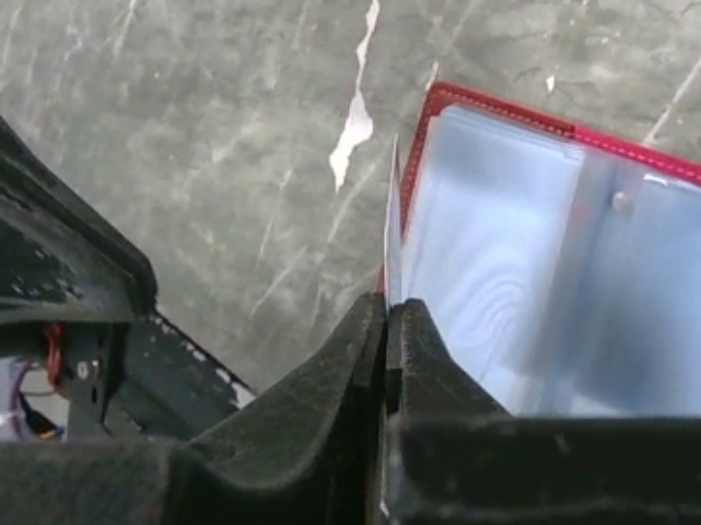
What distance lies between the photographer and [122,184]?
1.407 feet

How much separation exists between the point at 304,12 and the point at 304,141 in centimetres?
5.2

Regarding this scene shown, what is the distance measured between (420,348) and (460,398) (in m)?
0.022

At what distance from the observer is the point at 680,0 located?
192 millimetres

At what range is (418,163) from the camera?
25.7cm

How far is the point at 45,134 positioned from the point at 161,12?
157 mm

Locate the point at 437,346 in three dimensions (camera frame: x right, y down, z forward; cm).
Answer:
(1.3, 1.2, 11.4)

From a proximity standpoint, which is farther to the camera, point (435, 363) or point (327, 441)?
point (435, 363)

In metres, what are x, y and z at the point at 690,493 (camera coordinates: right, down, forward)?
(0.014, 0.010, 0.031)

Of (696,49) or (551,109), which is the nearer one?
(696,49)

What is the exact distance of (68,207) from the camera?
0.613ft

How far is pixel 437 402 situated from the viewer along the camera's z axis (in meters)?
0.092

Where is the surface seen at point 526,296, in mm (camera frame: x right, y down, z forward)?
(52, 10, 223)

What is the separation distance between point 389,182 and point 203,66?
0.136 metres

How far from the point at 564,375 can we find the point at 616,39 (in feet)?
0.321

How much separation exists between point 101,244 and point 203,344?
0.195 metres

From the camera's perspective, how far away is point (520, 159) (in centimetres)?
21.9

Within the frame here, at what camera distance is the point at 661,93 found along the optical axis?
7.81 inches

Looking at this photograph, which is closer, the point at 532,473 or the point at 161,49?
the point at 532,473

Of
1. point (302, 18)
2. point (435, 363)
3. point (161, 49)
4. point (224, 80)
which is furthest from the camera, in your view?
point (161, 49)

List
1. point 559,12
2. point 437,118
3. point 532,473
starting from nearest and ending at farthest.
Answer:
point 532,473
point 559,12
point 437,118

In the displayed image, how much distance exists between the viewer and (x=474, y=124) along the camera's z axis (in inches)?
9.13

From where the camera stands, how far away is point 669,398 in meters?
0.195
